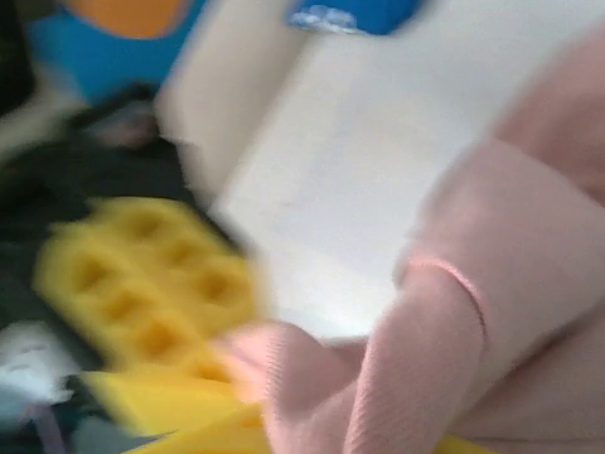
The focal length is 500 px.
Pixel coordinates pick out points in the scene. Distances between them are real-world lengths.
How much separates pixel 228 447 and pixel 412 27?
48.6 cm

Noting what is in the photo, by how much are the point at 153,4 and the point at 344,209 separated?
15.51 inches

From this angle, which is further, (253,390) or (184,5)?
(184,5)

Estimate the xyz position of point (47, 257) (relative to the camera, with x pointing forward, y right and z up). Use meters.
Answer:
(0.124, -0.064, -0.008)

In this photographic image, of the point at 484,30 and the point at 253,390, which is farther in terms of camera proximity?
the point at 484,30

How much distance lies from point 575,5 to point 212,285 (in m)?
0.33

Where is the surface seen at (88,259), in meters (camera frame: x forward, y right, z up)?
(0.125, -0.054, -0.008)

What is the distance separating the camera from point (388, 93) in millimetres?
475

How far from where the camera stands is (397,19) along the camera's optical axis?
49.3 cm

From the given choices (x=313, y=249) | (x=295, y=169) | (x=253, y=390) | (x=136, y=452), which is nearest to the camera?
(x=136, y=452)

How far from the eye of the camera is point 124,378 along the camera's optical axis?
115 mm

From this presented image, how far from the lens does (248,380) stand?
0.369 feet

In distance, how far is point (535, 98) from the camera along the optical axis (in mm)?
262

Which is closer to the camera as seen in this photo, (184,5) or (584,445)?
(584,445)

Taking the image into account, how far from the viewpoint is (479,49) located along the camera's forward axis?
0.39 m

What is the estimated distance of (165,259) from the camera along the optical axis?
0.13m

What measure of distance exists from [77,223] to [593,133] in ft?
0.73

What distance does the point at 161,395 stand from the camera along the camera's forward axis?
0.376 ft

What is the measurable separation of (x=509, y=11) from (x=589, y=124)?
193mm

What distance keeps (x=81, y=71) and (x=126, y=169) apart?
57.8 centimetres

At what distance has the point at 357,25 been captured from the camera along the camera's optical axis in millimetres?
537

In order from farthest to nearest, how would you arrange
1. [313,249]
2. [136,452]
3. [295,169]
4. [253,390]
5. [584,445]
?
1. [295,169]
2. [313,249]
3. [584,445]
4. [253,390]
5. [136,452]

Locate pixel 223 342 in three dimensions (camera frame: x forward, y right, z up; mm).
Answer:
(120, -19, -28)
